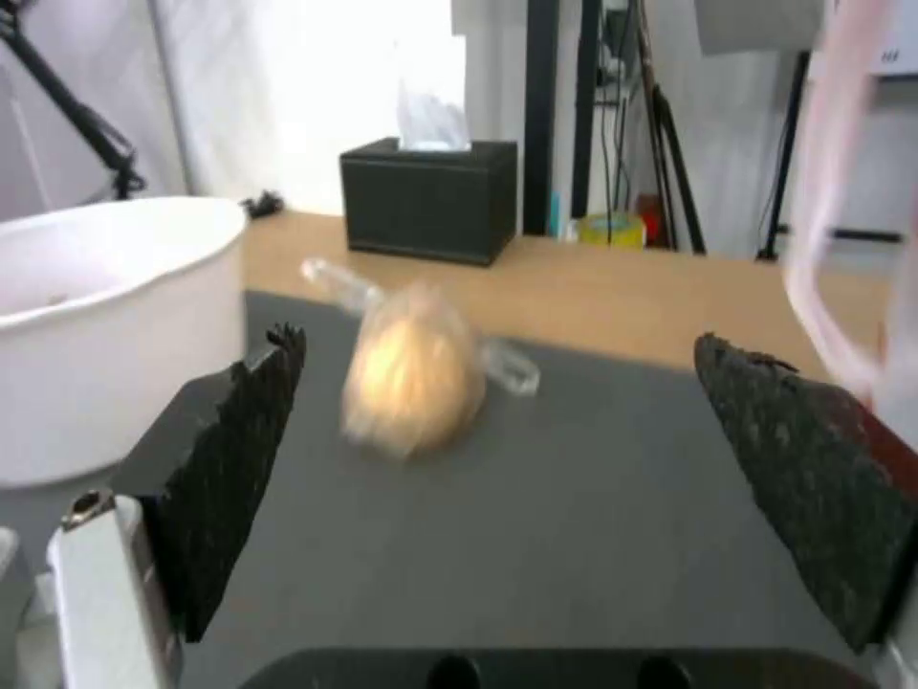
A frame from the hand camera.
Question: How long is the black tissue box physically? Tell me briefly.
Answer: Looks like 9 in.

